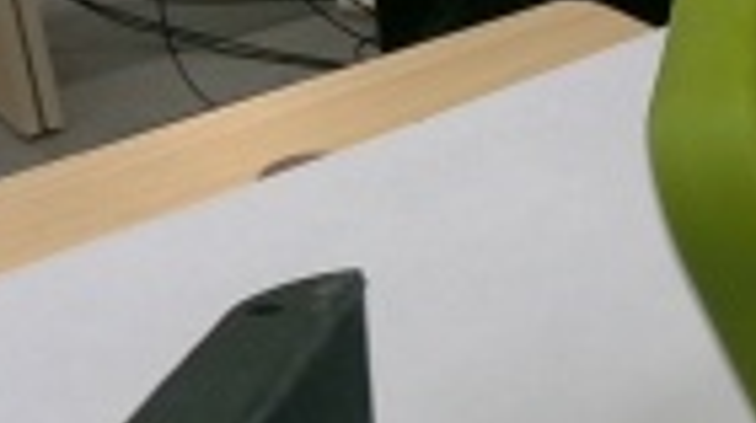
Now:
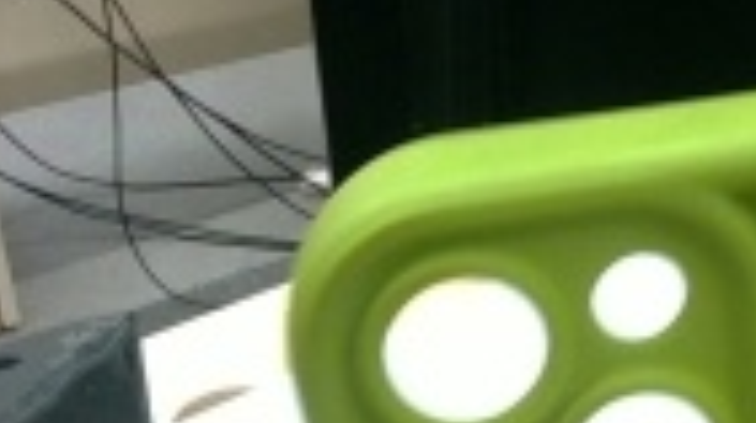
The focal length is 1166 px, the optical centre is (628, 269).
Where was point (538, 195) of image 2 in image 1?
moved
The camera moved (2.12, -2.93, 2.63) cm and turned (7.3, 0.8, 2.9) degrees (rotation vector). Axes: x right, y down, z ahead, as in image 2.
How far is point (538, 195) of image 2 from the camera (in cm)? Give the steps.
In image 1: it moved, so can't triangulate
Estimated depth ≈ 8.6 cm
